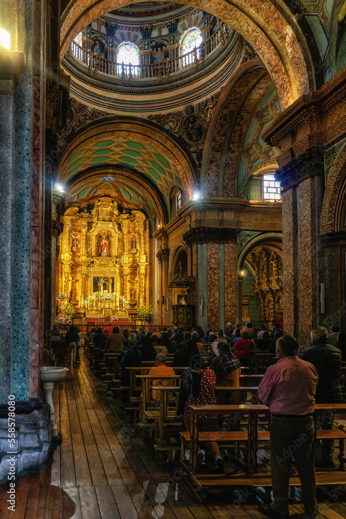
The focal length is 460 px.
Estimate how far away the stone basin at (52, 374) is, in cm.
539.8
